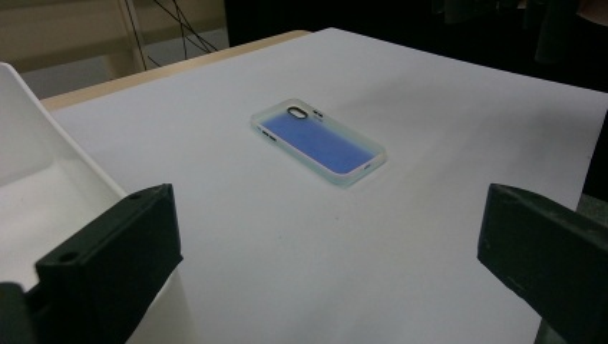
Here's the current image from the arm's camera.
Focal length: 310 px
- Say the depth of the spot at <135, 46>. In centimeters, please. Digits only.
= 156.7
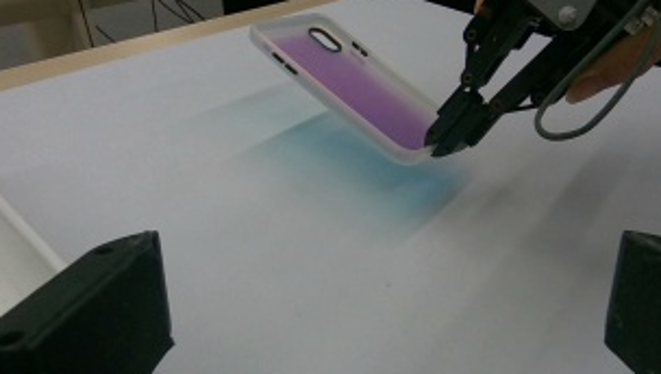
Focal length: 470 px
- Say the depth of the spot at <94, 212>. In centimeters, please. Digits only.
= 28.4
